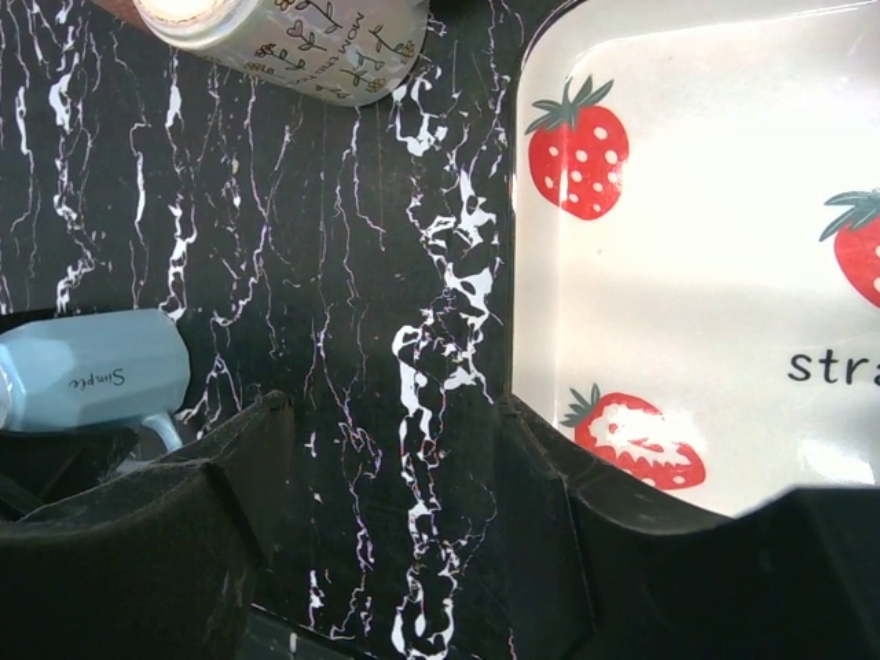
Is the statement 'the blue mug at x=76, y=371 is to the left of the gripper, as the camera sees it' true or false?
true

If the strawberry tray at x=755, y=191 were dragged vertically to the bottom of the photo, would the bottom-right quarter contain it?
yes

